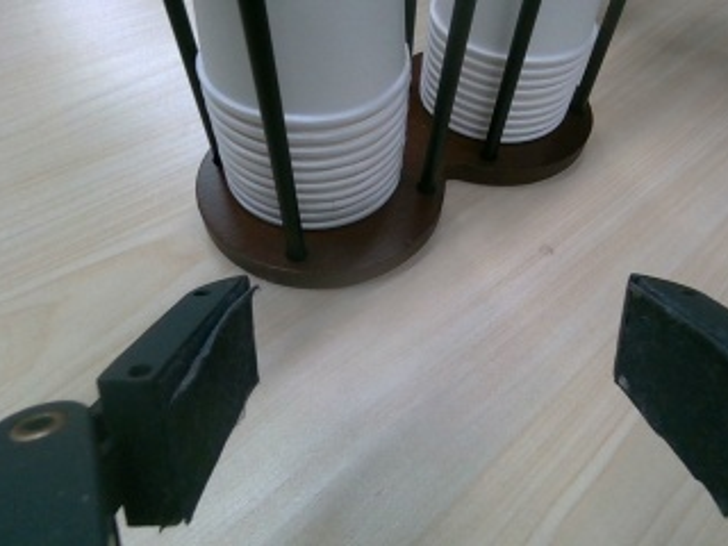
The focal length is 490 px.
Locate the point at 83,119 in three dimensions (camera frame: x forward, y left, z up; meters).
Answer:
(0.252, 0.141, 0.077)

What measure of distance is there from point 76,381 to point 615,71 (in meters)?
0.324

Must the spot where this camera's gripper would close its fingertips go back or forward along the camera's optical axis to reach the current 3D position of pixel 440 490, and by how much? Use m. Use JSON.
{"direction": "forward", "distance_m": 0.039}

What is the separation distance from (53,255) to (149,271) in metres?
0.040

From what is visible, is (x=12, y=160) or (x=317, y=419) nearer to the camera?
(x=317, y=419)

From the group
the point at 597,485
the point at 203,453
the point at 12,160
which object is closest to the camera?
the point at 203,453

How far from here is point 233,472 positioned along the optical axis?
6.04 inches

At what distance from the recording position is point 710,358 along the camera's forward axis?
70 millimetres

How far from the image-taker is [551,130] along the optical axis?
0.237 metres

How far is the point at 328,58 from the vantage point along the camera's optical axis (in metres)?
0.143

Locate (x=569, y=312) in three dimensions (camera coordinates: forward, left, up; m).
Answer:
(0.190, -0.081, -0.016)

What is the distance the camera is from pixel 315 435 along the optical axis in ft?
0.526

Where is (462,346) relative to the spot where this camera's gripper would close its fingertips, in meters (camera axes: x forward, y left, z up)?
(0.069, -0.021, -0.021)

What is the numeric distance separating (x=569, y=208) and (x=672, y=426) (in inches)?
6.29

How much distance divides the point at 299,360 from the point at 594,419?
0.104 meters

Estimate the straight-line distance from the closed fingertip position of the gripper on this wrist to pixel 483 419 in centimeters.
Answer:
7.2

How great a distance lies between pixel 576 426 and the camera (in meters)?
0.163

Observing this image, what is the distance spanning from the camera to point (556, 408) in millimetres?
167

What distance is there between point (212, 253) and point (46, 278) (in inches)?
2.46

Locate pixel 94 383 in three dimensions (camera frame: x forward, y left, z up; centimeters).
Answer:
(17.0, 9.1, -3.7)

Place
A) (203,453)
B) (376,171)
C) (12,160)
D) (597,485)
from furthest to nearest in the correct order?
(12,160)
(376,171)
(597,485)
(203,453)

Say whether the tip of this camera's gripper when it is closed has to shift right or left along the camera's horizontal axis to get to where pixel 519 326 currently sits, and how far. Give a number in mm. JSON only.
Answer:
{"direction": "right", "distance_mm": 44}

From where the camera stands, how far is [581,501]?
15.0 cm

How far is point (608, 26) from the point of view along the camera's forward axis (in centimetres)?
21.4

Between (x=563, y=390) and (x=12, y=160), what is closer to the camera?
(x=563, y=390)

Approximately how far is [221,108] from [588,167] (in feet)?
0.579
